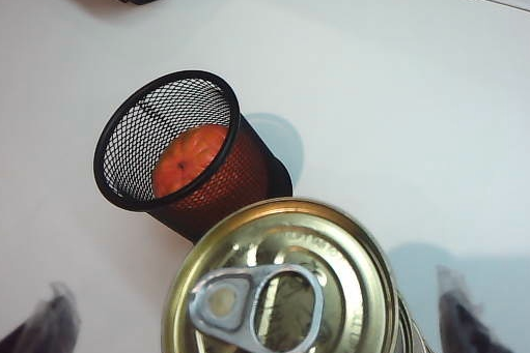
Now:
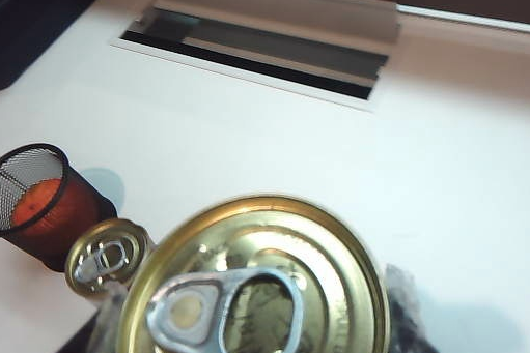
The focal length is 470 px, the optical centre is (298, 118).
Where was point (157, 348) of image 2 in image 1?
moved
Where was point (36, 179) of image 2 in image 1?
[191, 123]
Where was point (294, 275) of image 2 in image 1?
moved
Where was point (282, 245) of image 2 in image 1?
moved
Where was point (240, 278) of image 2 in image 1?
moved
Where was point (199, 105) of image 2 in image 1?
[416, 36]
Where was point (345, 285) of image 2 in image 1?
moved
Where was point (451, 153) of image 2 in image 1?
out of view
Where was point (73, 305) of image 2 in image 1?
hidden
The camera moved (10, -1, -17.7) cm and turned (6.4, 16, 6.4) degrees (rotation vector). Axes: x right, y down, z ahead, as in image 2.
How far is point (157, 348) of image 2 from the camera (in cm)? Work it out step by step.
Match in image 1: it moved, so can't triangulate
Estimated depth ≈ 9.2 cm
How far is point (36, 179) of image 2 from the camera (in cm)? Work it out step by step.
Match in image 1: (191, 123)
Lens distortion: small
With the camera's turn undone = (191, 123) rotated by (-6.4, -16, -6.4) degrees = (42, 201)
Parallax in y = 201 - 179 = 22 px
Pixels from centre = 201 - 118 = 83 px
Depth = (focal length · move down - pixels from centre · move ahead) / parallax = (470 · (-1) - 83 · (-17.7)) / 22 = (-470 - (-1469.1)) / 22 = 999.1 / 22 = 45.4 cm
